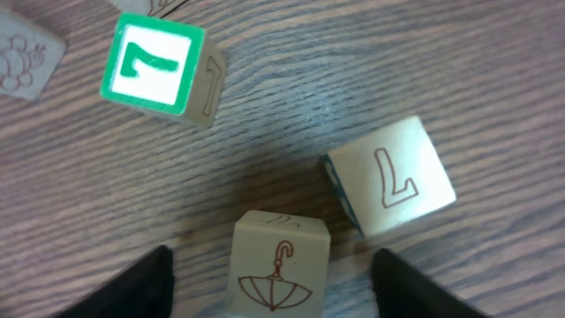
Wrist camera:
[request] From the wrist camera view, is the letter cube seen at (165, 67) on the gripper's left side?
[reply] yes
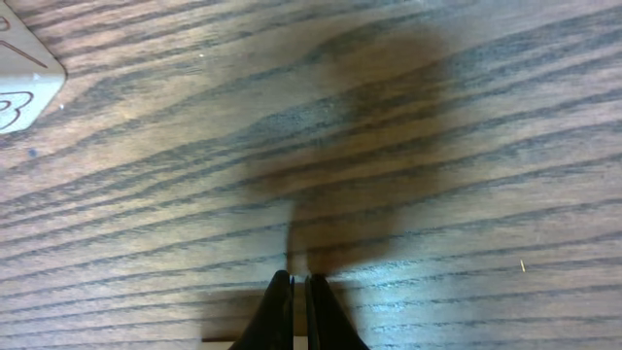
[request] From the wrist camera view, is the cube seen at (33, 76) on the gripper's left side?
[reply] yes
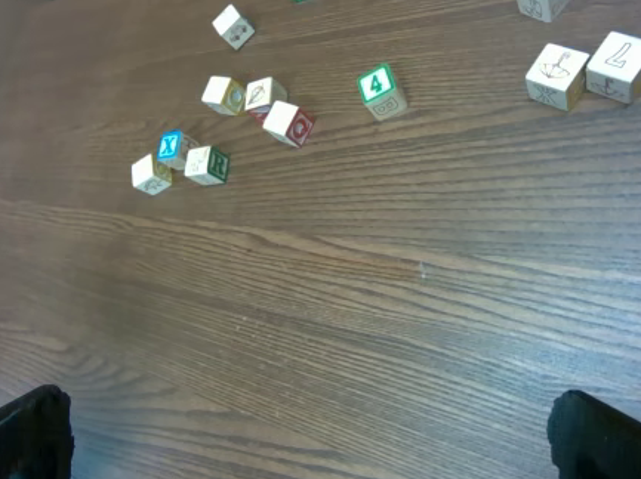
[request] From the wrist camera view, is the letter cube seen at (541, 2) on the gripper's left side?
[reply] no
